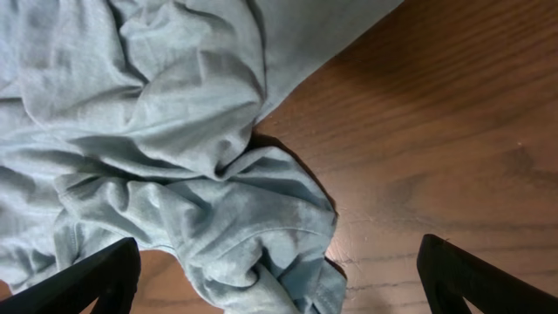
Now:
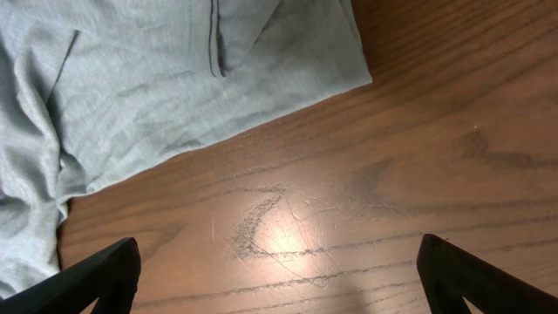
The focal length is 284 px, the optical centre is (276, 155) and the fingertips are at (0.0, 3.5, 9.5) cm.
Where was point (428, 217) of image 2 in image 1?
[464, 234]
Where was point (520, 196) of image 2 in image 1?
out of view
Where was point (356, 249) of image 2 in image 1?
[386, 263]
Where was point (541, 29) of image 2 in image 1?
out of view
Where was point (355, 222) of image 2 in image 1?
[386, 235]
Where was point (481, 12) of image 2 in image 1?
[530, 26]
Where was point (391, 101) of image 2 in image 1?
[429, 114]
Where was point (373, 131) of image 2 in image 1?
[409, 144]
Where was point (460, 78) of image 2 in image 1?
[504, 93]
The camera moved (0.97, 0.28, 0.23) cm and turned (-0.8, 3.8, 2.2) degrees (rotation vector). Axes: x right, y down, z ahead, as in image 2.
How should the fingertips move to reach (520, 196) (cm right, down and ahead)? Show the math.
In image 1: out of view, so can't triangulate
Depth: about 17.6 cm
Right of the camera: about 15.3 cm
Down from the camera: about 2.6 cm
Offset = (right, down, depth) - fingertips = (15.3, 2.6, 17.6) - (0.0, 3.5, 9.5) = (15.3, -0.9, 8.1) cm
Would the fingertips close on that exact spot? no
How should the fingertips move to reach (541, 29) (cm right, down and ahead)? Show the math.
In image 1: out of view, so can't triangulate
Depth: about 15.8 cm
Right of the camera: about 14.9 cm
Down from the camera: about -7.1 cm
Offset = (right, down, depth) - fingertips = (14.9, -7.1, 15.8) - (0.0, 3.5, 9.5) = (14.9, -10.6, 6.3) cm
Would the fingertips close on that exact spot? no
